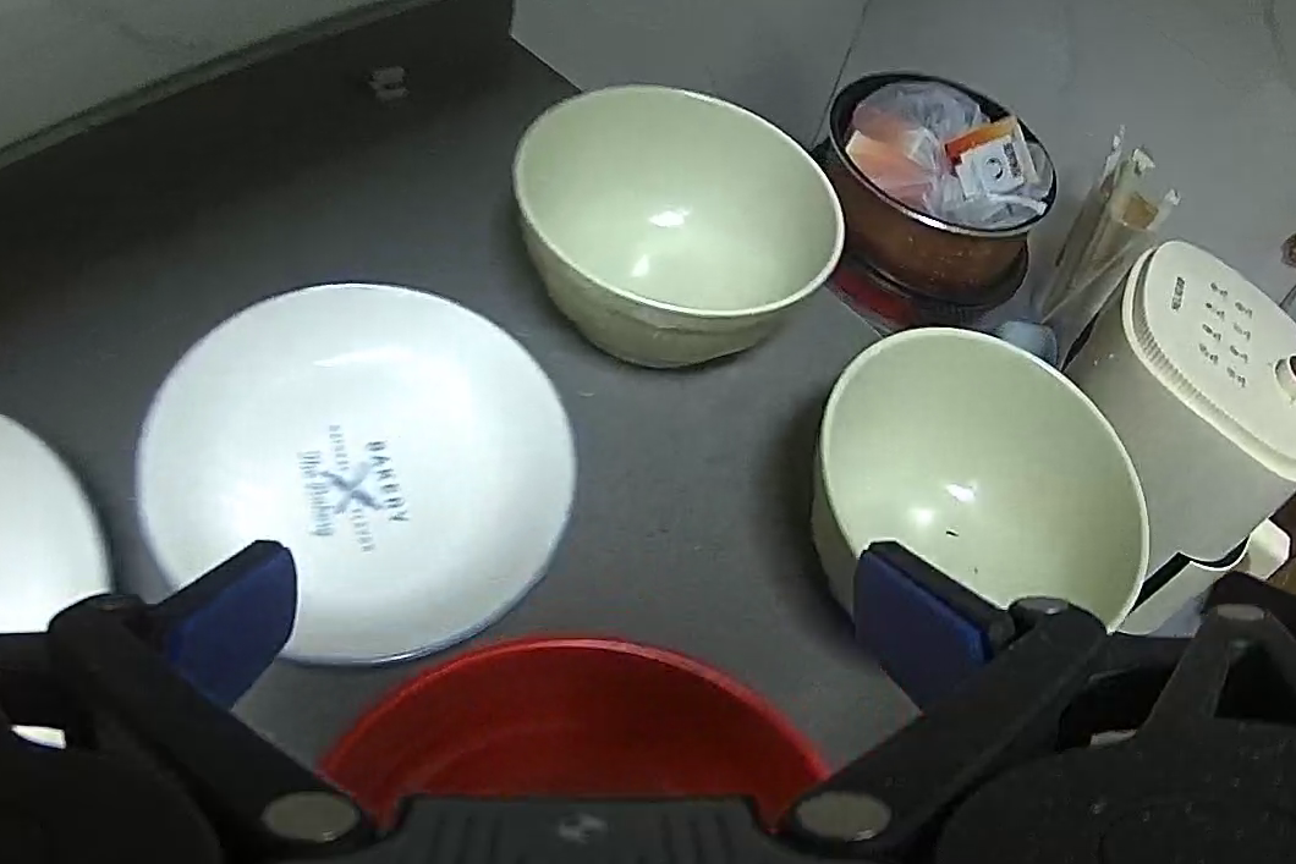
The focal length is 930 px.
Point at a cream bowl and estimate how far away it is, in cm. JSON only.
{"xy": [671, 216], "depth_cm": 45.4}
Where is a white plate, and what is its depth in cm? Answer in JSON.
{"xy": [379, 432], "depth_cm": 36.2}
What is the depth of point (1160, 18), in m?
0.708
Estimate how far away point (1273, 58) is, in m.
0.637
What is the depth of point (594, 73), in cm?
69.2
